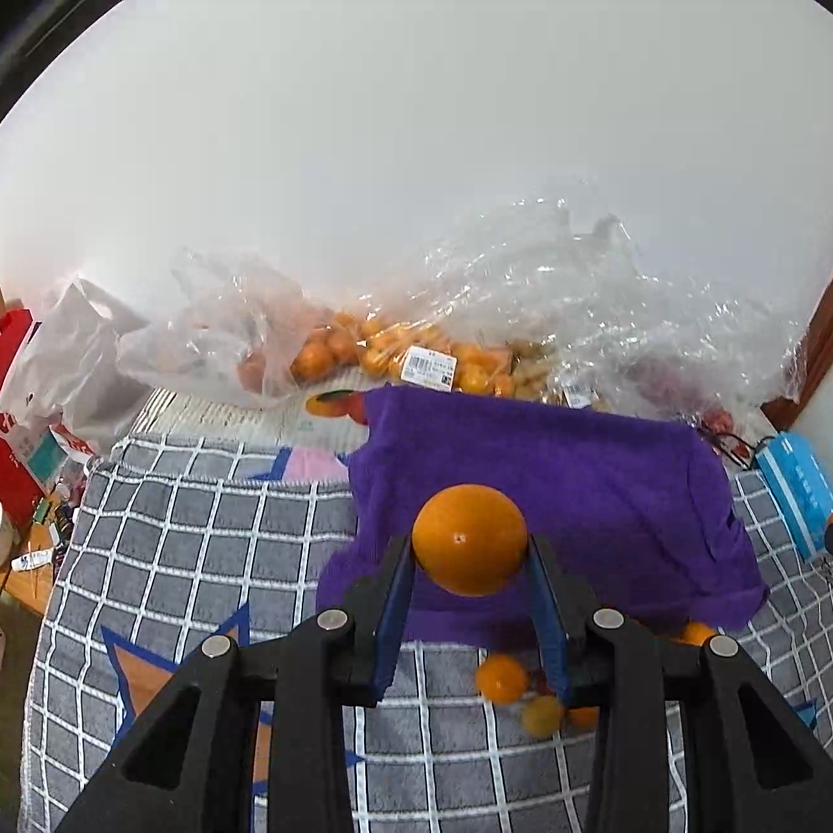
**Edge to edge, how wide is the large orange @ (469, 536)? Give it in millimeters.**
33 millimeters

**Is the grey checked cloth nearer the camera than the purple towel, or is it the reverse?**
The grey checked cloth

